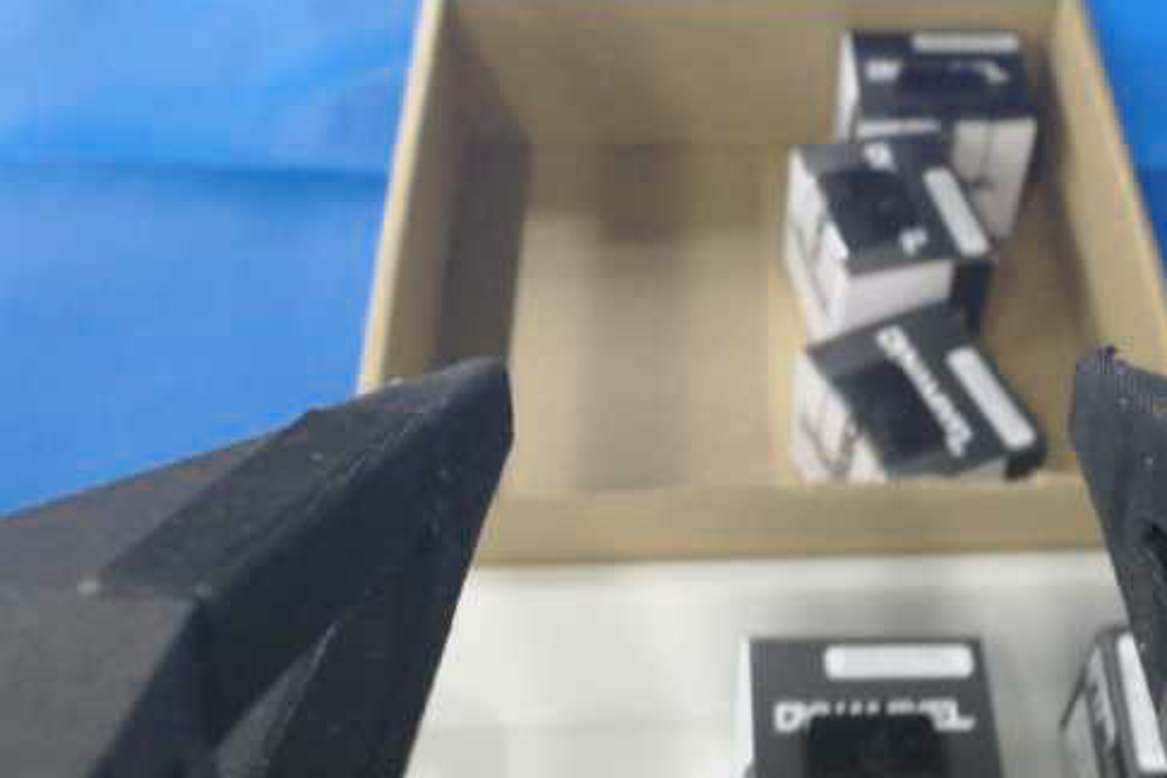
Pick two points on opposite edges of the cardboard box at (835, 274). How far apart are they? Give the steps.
Real size ≈ 22.1 cm
Edges: (378, 274), (1163, 274)
Apparent size = 1163 - 378 = 785 px
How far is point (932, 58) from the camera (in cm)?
51.8
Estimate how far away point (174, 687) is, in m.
0.088
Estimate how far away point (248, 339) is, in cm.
50.0
